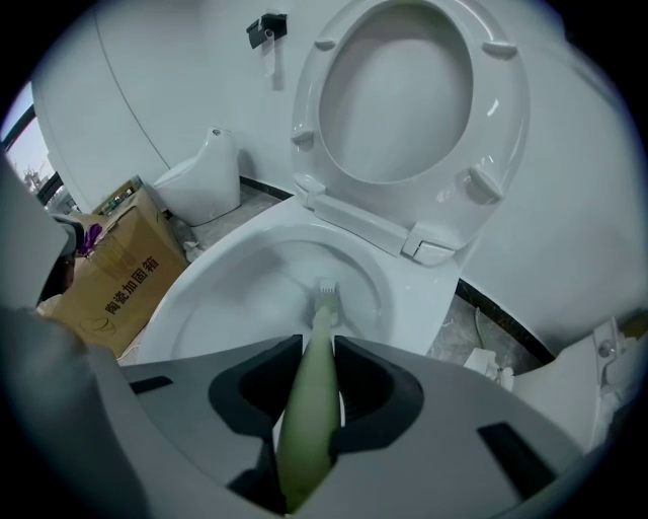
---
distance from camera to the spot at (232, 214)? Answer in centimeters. 106.3
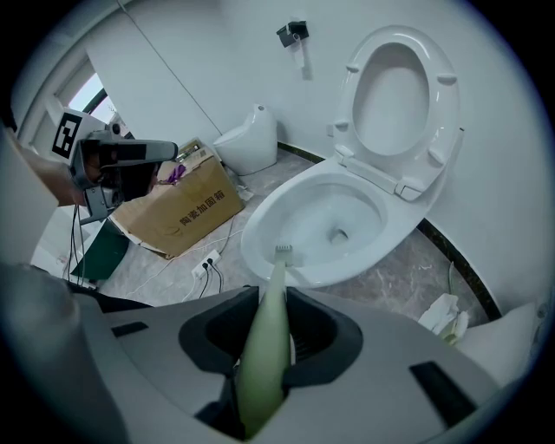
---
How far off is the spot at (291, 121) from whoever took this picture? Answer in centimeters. 108.6
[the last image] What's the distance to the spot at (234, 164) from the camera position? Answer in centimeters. 126.2
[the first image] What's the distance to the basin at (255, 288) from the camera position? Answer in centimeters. 32.5
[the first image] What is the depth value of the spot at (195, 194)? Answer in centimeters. 80.8
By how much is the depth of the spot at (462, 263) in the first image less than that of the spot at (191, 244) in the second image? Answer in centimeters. 71.5
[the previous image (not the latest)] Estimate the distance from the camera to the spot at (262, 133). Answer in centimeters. 80.2
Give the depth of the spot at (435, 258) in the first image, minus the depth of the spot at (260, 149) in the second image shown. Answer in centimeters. -97.4
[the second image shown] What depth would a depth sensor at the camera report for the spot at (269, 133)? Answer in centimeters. 107.7
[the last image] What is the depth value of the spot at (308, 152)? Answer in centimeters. 116.7
